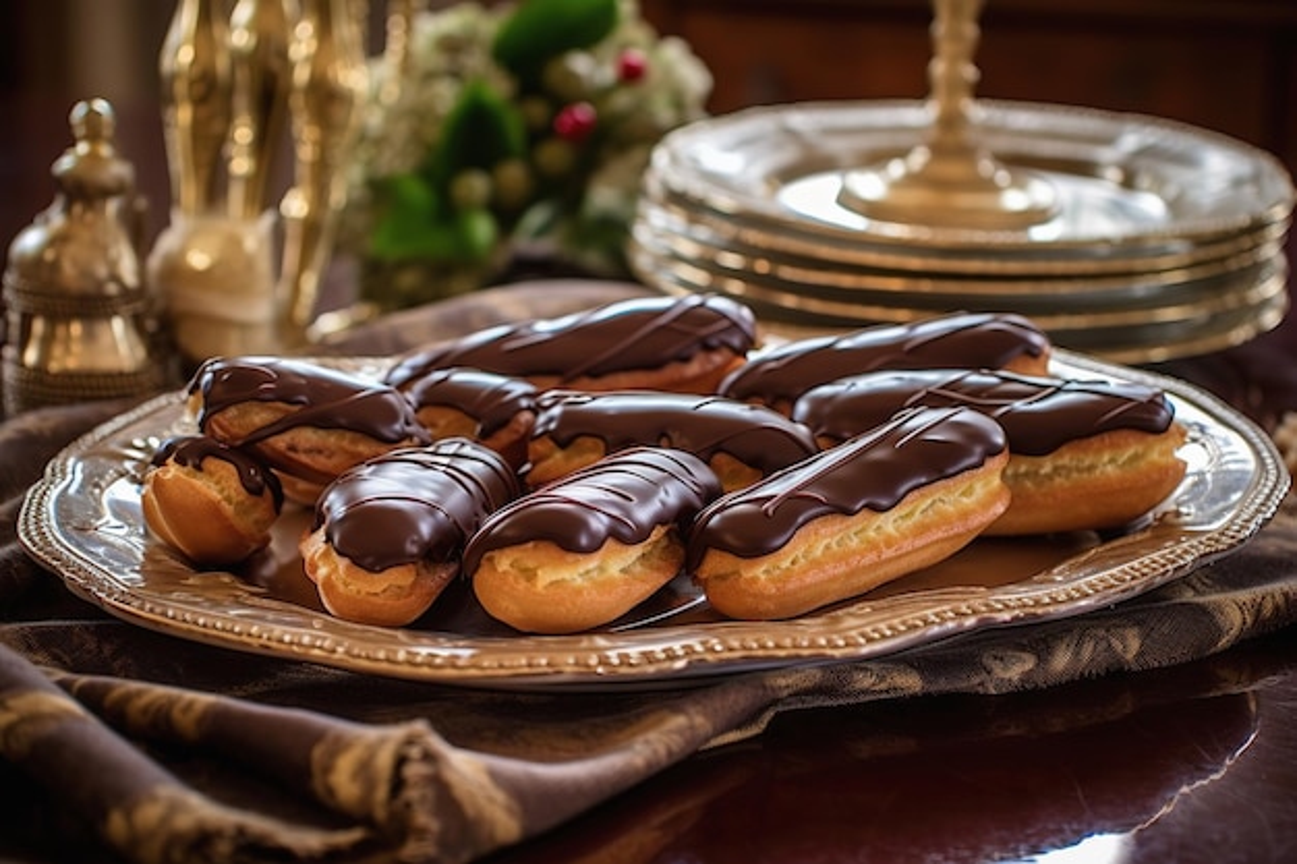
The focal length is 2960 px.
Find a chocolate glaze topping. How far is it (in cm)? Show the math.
Location: (995, 398)
Endpoints: (796, 402), (1173, 411)
Apparent size = √((1173 − 796)² + (411 − 402)²) = 377 px
True size ≈ 12.8 cm
Depth = focal length × true size / apparent size = 2960 × 12.8 / 377 = 100.5 cm
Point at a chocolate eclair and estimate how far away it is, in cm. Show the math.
Location: (1041, 432)
Endpoints: (804, 394), (1182, 473)
Apparent size = √((1182 − 804)² + (473 − 394)²) = 386 px
True size ≈ 12.9 cm
Depth = focal length × true size / apparent size = 2960 × 12.9 / 386 = 98.9 cm
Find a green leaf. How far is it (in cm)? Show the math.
Location: (427, 226)
Endpoints: (380, 216), (498, 241)
Apparent size = √((498 − 380)² + (241 − 216)²) = 121 px
True size ≈ 5.8 cm
Depth = focal length × true size / apparent size = 2960 × 5.8 / 121 = 141.9 cm
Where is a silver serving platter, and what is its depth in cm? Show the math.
Location: (672, 620)
Endpoints: (71, 589), (1273, 506)
Apparent size = √((1273 − 71)² + (589 − 506)²) = 1205 px
True size ≈ 37.8 cm
Depth = focal length × true size / apparent size = 2960 × 37.8 / 1205 = 92.9 cm
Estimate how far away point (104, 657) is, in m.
0.930
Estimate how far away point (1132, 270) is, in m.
1.270
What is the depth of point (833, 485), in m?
0.926
